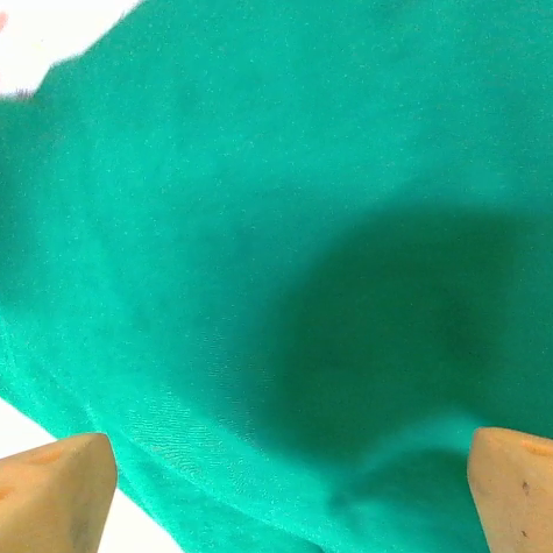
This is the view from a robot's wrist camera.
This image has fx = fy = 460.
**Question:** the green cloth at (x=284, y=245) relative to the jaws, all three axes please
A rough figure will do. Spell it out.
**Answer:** Left zero centimetres, then up two centimetres, then forward seven centimetres.

